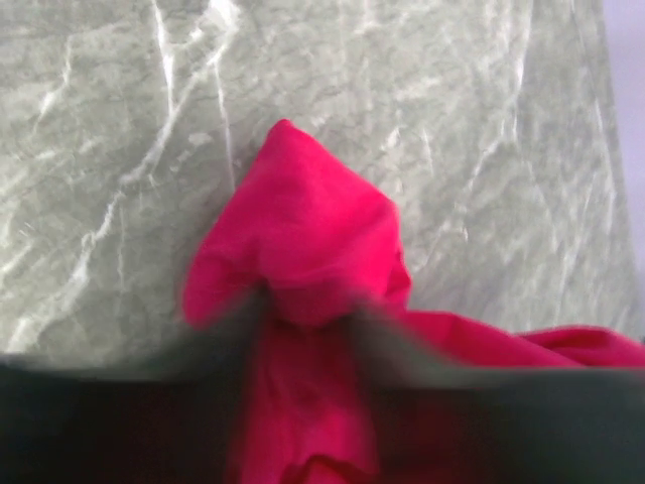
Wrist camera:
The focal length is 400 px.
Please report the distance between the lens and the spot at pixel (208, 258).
5.6 inches
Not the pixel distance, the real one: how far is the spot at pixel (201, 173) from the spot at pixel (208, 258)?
1.5 inches
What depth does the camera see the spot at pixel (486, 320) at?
10.7 inches
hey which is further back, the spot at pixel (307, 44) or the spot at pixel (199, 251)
the spot at pixel (307, 44)
